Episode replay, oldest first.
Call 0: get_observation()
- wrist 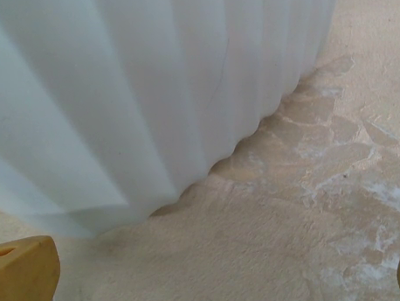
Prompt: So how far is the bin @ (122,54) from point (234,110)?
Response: approximately 6.8 centimetres

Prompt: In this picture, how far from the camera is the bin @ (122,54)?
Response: approximately 8.0 centimetres

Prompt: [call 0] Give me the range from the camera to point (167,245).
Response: approximately 16.2 centimetres

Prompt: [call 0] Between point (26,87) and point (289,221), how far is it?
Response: approximately 12.4 centimetres

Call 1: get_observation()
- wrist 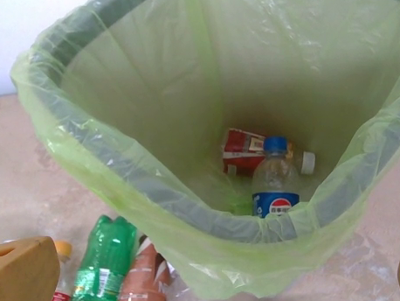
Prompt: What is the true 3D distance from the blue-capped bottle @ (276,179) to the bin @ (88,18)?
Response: approximately 26.1 centimetres

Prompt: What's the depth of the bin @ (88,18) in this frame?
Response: approximately 27.3 centimetres

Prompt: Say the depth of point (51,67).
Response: approximately 24.8 centimetres

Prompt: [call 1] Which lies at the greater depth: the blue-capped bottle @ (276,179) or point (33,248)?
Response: the blue-capped bottle @ (276,179)

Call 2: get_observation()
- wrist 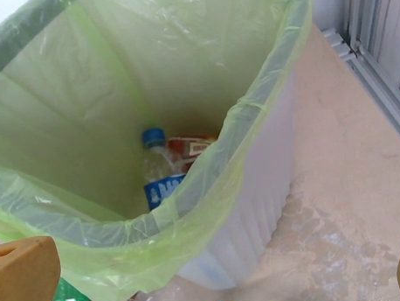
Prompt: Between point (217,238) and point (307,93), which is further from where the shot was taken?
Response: point (307,93)

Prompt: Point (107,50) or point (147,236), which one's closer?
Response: point (147,236)

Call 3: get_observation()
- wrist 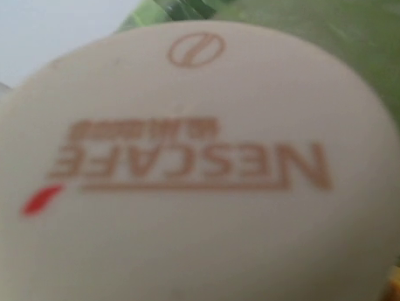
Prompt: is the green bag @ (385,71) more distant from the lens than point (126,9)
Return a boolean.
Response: false

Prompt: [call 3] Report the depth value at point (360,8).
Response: approximately 12.0 centimetres

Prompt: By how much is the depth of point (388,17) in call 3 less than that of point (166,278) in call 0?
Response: 3.8 centimetres

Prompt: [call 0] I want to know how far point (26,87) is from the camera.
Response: approximately 7.4 centimetres

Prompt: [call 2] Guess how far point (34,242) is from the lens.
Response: approximately 9.0 centimetres

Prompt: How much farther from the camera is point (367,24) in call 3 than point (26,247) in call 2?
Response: 3.7 centimetres

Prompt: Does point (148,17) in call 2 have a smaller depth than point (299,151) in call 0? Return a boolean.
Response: false

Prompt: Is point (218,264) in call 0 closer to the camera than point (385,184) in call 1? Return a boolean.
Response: true

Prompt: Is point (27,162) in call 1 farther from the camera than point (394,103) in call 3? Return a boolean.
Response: true

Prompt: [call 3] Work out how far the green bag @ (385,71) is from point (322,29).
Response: approximately 3.3 centimetres

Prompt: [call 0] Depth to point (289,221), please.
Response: approximately 15.8 centimetres

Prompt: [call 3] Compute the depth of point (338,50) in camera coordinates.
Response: approximately 14.8 centimetres

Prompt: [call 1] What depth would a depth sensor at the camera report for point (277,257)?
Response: approximately 15.5 centimetres

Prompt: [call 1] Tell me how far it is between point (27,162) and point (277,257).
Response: approximately 55.6 centimetres

